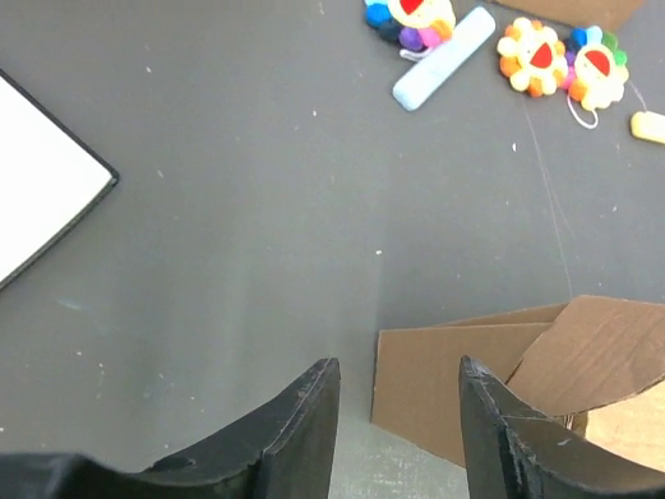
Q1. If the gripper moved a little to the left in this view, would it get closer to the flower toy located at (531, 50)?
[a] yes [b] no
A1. b

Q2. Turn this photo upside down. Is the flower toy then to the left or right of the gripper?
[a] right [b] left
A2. b

